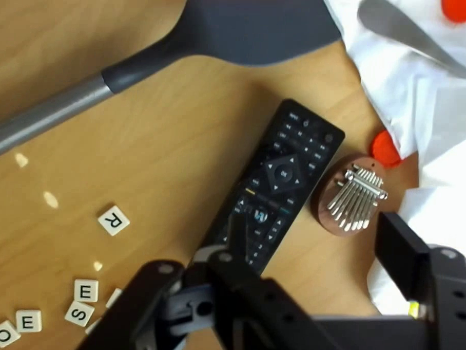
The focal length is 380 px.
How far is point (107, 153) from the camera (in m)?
0.295
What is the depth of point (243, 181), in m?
0.285
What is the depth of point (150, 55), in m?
0.258
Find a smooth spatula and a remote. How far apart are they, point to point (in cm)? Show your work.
Smooth spatula: at (251, 32), depth ≈ 25.6 cm
Remote: at (302, 140), depth ≈ 28.1 cm
Difference across the image ≈ 8.0 cm
Depth difference = 28.1 - 25.6 = 2.5 cm
Total distance = √(difference across the image² + depth difference²) = √(8.0² + 2.5²) = 8.4 cm
